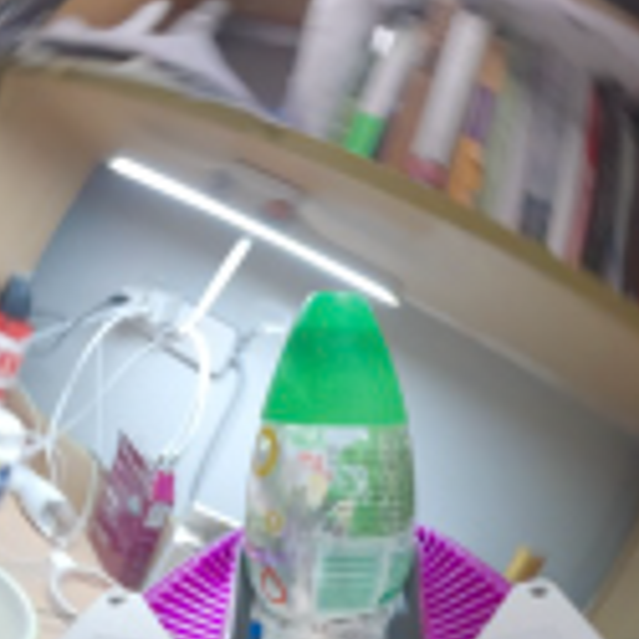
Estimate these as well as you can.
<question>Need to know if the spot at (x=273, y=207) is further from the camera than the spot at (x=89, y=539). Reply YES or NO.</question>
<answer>NO</answer>
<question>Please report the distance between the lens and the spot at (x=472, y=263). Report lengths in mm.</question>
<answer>roughly 315 mm</answer>
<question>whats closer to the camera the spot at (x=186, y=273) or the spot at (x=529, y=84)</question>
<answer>the spot at (x=529, y=84)</answer>
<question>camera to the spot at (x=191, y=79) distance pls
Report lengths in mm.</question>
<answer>roughly 258 mm</answer>
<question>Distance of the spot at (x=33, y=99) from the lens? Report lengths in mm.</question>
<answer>roughly 423 mm</answer>
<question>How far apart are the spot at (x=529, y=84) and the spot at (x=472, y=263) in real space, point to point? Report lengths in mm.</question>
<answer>roughly 208 mm</answer>
